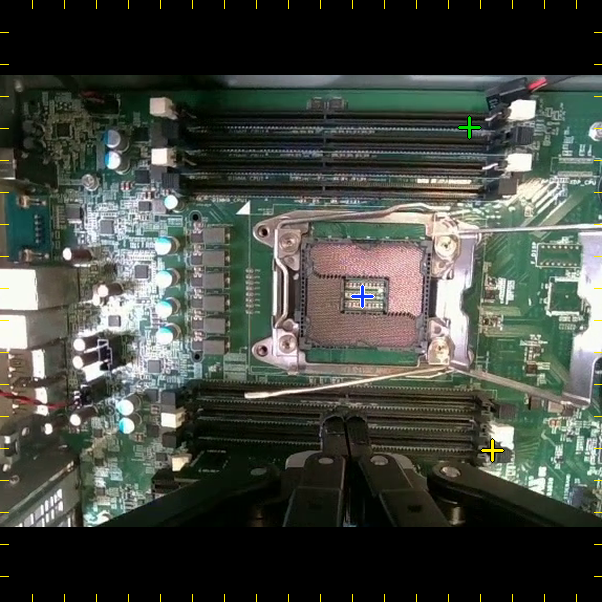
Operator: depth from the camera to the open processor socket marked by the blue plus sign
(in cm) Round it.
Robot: Approximately 19 centimeters.
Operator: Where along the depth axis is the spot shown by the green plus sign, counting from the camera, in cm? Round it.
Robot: I'd say 17 centimeters.
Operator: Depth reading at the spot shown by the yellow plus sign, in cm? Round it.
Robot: It's about 18 centimeters away.
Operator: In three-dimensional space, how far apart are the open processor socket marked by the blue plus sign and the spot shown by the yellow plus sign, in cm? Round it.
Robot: Best guess: 9 centimeters.
